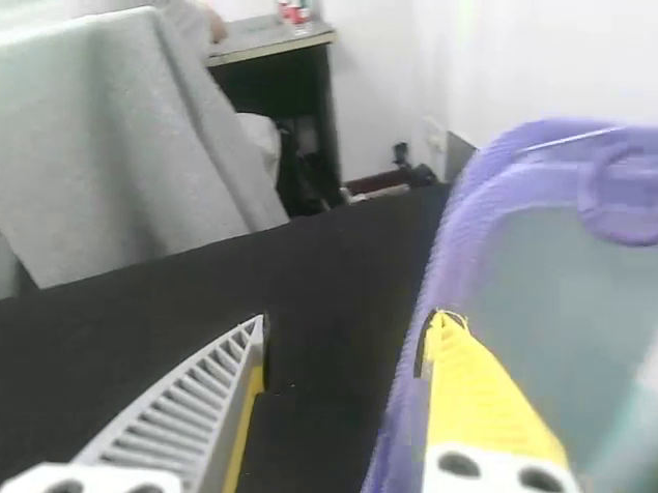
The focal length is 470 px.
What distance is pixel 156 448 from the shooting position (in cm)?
7.5

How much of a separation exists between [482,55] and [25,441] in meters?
1.383

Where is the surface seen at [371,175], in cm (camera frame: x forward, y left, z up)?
(183.3, -16.6, 27.7)

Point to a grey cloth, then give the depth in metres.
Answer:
(112,153), 0.551 metres

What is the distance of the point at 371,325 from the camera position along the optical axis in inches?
15.45

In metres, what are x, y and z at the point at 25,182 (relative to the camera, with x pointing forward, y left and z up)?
(0.549, 0.359, 0.075)

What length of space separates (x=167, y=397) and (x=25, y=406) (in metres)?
0.377

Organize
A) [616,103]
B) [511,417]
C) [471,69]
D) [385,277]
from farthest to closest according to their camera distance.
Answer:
[471,69], [616,103], [385,277], [511,417]

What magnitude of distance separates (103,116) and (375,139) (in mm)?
1321

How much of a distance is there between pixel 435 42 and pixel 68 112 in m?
1.290

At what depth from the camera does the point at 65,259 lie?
597 millimetres

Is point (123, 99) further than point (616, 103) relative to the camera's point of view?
No

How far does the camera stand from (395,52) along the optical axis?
1.612 metres

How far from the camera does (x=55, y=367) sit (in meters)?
0.410

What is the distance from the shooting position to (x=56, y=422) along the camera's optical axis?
0.361 m

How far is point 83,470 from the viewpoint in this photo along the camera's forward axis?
0.216ft

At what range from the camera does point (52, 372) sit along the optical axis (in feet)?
1.327

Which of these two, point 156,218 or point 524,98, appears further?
point 524,98
